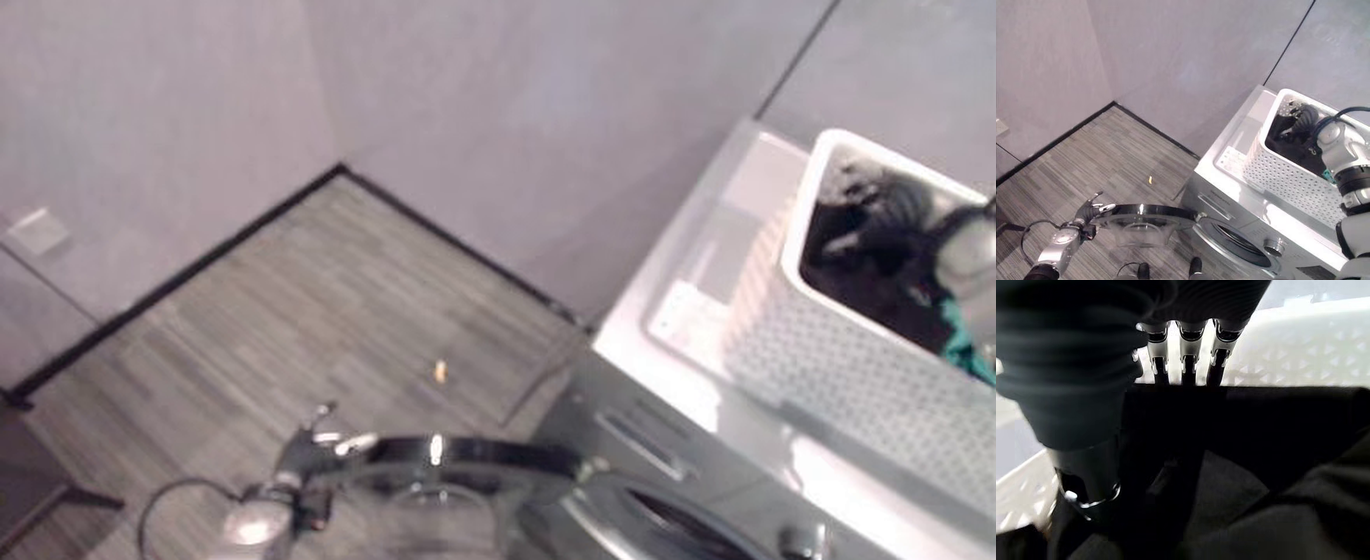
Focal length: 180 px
Operator: What depth does the camera see the spot at (1107, 326) at? (Unit: cm)
Robot: 4cm
Operator: Based on this photo, what's the distance between the spot at (1355, 392) and the spot at (1073, 420)? (Unit: cm)
Robot: 13cm
Operator: How far away does the spot at (1246, 311) sit from the point where this was shot? (Unit: cm)
Robot: 6cm
Operator: Depth reading at the spot at (1037, 529)? (Unit: cm)
Robot: 9cm
Operator: camera distance: the spot at (1355, 392) less than the spot at (1246, 303)? True or false?
Robot: false
Operator: Find the depth of the spot at (1073, 420). (Unit: cm)
Robot: 5cm
Operator: Give me the range from the camera to the spot at (1079, 409). (Unit: cm)
Robot: 5cm
Operator: Distance, the spot at (1079, 409) to the spot at (1107, 326)? (Unit: cm)
Robot: 2cm
